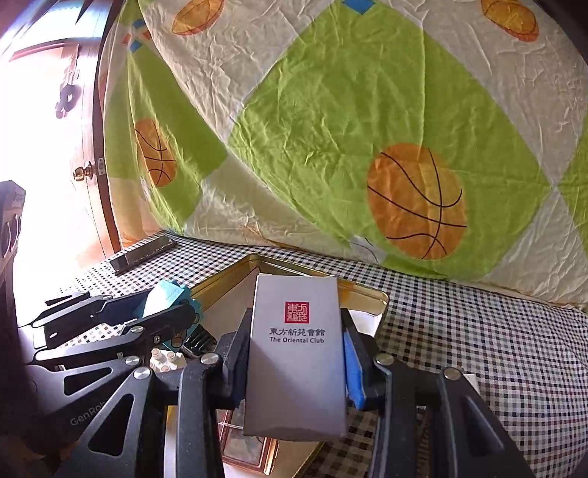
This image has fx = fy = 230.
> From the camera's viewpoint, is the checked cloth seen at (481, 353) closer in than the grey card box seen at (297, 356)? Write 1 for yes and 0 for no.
0
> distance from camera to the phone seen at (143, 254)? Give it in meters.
Approximately 0.409 meters.
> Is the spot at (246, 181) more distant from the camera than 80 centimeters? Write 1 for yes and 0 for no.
0
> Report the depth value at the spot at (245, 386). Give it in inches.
Close to 3.0 inches.
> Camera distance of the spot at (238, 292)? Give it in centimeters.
It's 29.5 centimeters away.
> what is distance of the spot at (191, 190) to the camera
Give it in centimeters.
Roughly 43.2 centimeters.
